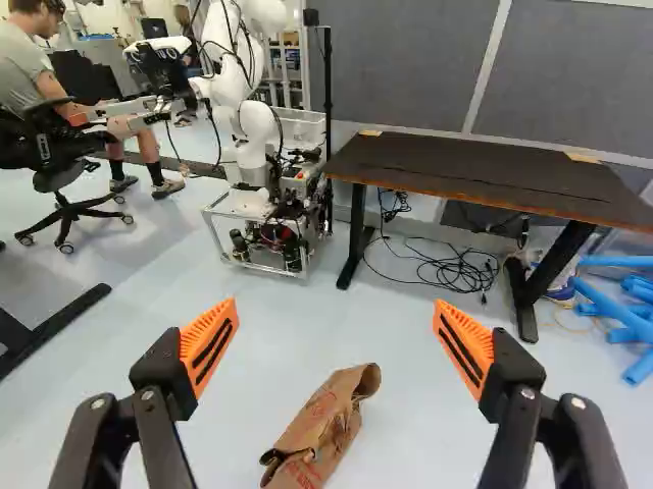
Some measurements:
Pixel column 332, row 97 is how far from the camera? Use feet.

4.4

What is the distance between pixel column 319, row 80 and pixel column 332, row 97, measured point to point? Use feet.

0.3

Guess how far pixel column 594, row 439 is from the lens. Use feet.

0.3

